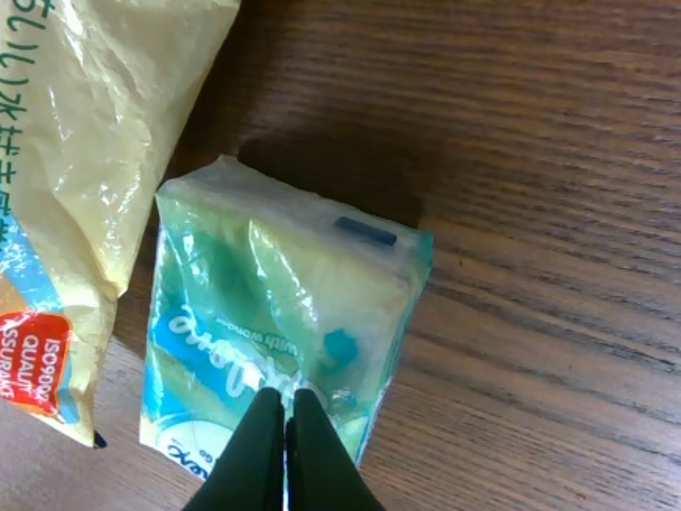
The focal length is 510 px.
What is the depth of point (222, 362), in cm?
10.6
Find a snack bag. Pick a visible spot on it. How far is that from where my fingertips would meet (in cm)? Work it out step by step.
Where the fingertips would meet: pixel (282, 414), depth ≈ 9.5 cm
Snack bag: pixel (290, 279), depth ≈ 9.2 cm
Forward = object depth - fingertip depth = 9.2 - 9.5 = -0.3 cm
Right of the fingertips ≈ 0.1 cm
Down from the fingertips ≈ -2.6 cm
Straight-line distance = √(forward² + right² + down²) = √((-0.3)² + 0.1² + (-2.6)²) = 2.6 cm
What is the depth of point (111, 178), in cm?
11.1
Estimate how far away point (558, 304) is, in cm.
10.0
